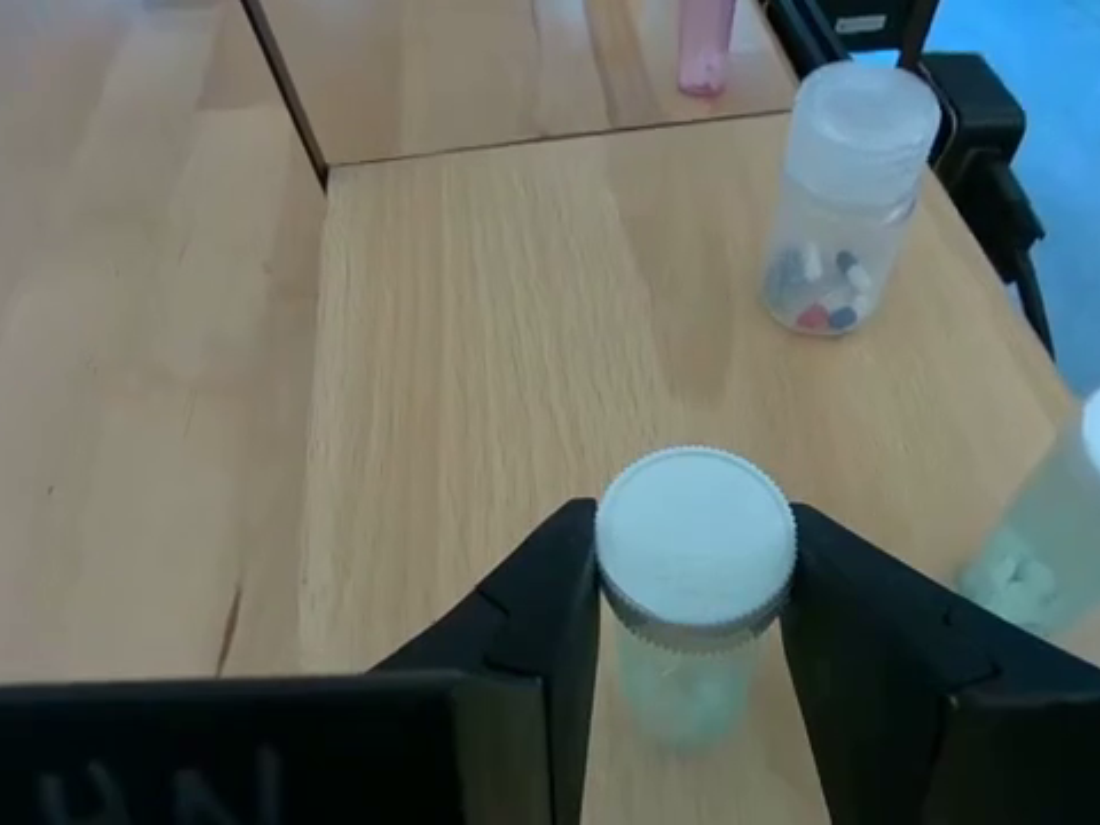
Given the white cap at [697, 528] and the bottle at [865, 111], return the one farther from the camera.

The bottle.

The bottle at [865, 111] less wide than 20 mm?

No.

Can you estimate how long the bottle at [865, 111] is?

Approx. 66 mm.

